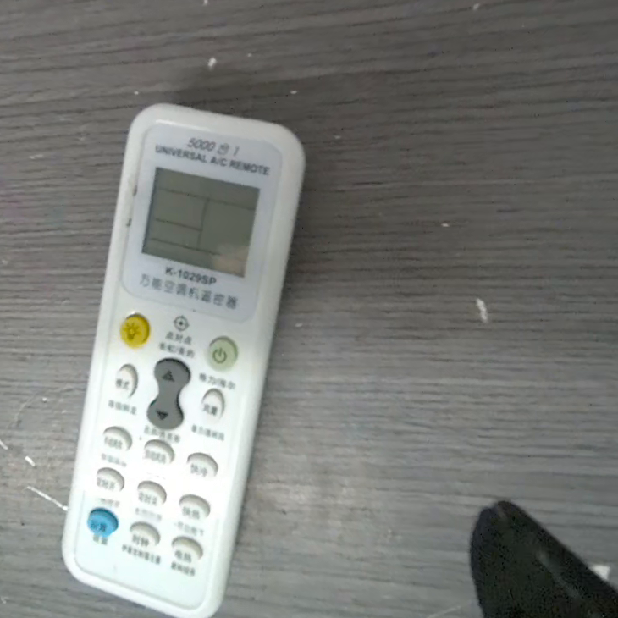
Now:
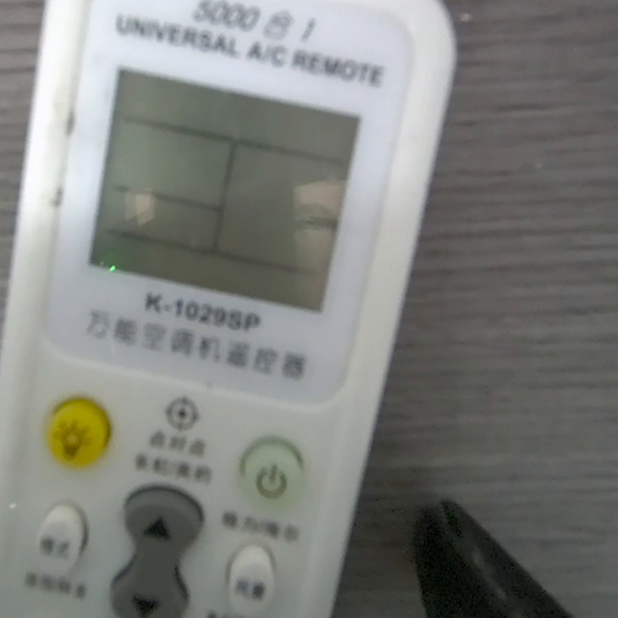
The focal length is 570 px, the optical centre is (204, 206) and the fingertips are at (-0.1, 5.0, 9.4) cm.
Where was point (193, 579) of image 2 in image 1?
[185, 405]
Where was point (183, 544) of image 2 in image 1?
[180, 386]
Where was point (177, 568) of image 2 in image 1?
[178, 399]
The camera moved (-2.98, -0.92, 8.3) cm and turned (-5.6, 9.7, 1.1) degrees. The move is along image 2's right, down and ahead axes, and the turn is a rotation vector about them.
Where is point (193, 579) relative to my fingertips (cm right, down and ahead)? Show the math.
Same point in image 1: (185, 405)
Lens distortion: small
Without the rotation = (185, 405) rotated by (5.6, -9.7, -1.1) degrees = (92, 349)
Disparity in y = 349 − 579 = -230 px
Pixels from centre = 349 − 206 = 143 px
Depth = (focal length × move down − pixels from centre × move ahead) / disparity = (570 × (-0.92) − 143 × 8.3) / (-230) = (-524.4 − 1186.9) / (-230) = -1711.3 / (-230) = 7.4 cm
Right of the camera ≈ -0.1 cm
Down from the camera ≈ 4.6 cm
From the fingertips = (right, down, depth) − fingertips = (-0.1, 4.6, 7.4) − (-0.1, 5.0, 9.4) = (0.0, -0.4, -2.0) cm
Would closing now pinch that exact spot? maybe
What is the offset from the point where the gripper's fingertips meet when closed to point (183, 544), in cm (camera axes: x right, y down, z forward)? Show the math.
Same point in image 1: (180, 386)
Lens distortion: small
Without the rotation = (180, 386) rotated by (5.6, -9.7, -1.1) degrees = (86, 331)
Disparity in y = 331 − 544 = -213 px
Pixels from centre = 331 − 206 = 125 px
Depth = (focal length × move down − pixels from centre × move ahead) / disparity = (570 × (-0.92) − 125 × 8.3) / (-213) = (-524.4 − 1037.5) / (-213) = -1561.9 / (-213) = 7.3 cm
Right of the camera ≈ -0.3 cm
Down from the camera ≈ 4.1 cm
From the fingertips = (right, down, depth) − fingertips = (-0.3, 4.1, 7.3) − (-0.1, 5.0, 9.4) = (-0.2, -0.9, -2.1) cm
Would closing now pinch that exact spot? no
